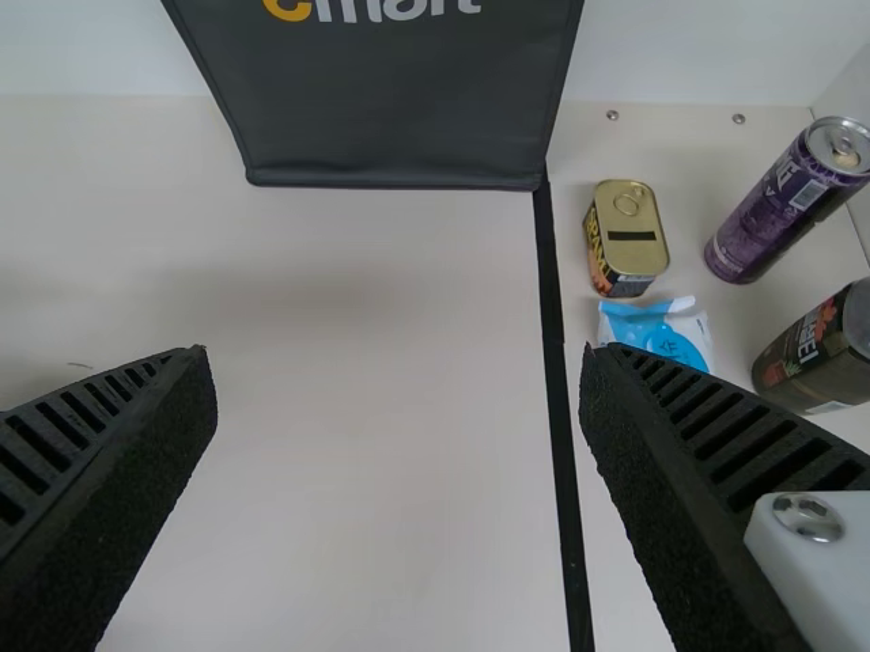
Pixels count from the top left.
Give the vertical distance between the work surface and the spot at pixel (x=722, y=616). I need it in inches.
14.4
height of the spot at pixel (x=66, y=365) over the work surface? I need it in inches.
0.0
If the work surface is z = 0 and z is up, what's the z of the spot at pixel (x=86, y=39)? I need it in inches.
2.7
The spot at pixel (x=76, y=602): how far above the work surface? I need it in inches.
14.1
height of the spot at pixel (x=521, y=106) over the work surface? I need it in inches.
4.0
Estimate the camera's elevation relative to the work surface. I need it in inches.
17.1
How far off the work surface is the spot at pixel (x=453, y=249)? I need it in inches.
0.0
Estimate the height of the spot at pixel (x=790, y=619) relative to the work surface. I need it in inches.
14.6
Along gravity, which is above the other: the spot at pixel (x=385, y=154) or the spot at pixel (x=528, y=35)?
spot at pixel (x=528, y=35)
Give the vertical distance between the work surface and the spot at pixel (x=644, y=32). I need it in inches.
3.3
